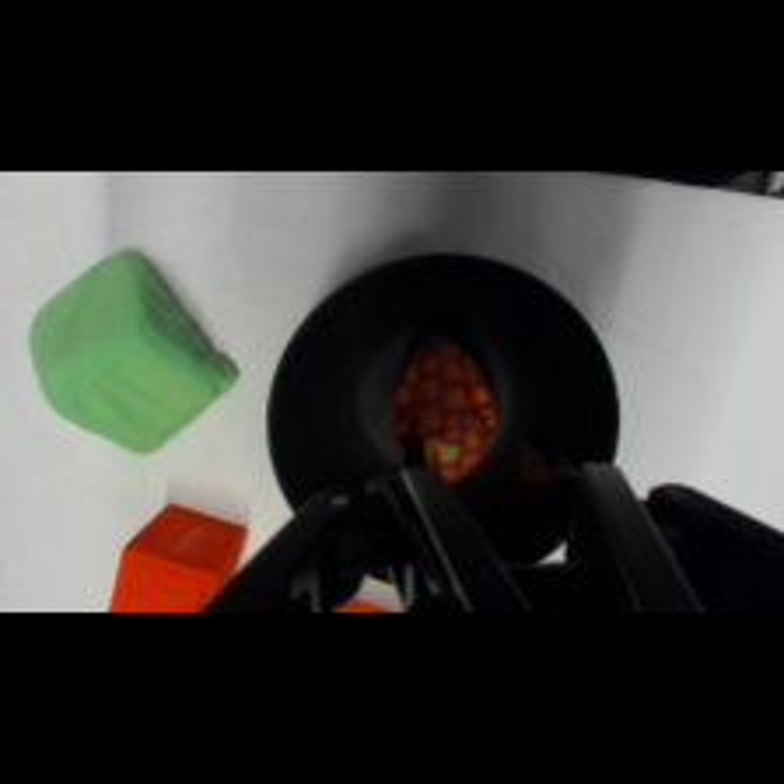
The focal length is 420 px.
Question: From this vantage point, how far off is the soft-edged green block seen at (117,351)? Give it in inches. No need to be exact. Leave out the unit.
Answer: 9

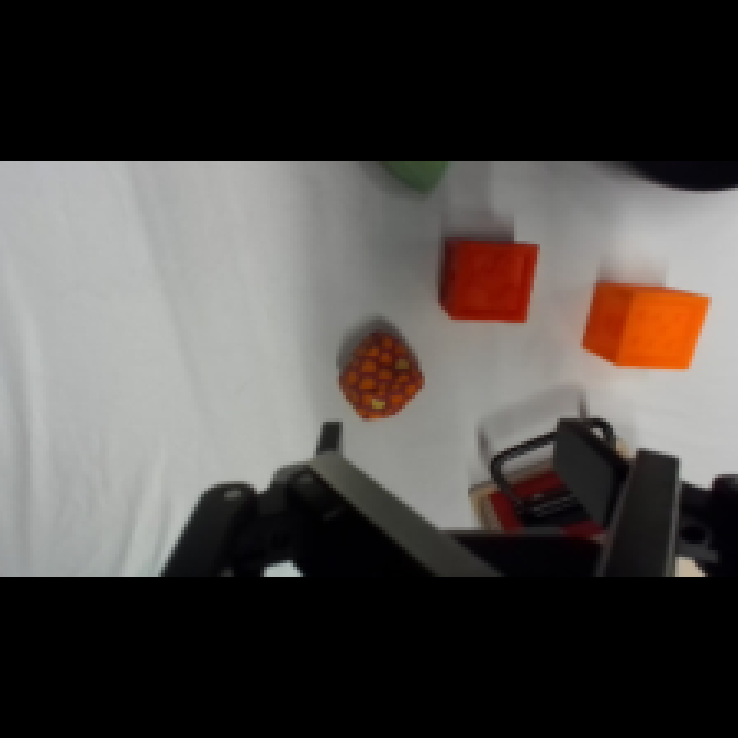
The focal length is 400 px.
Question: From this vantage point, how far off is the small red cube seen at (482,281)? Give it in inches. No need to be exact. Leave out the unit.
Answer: 11

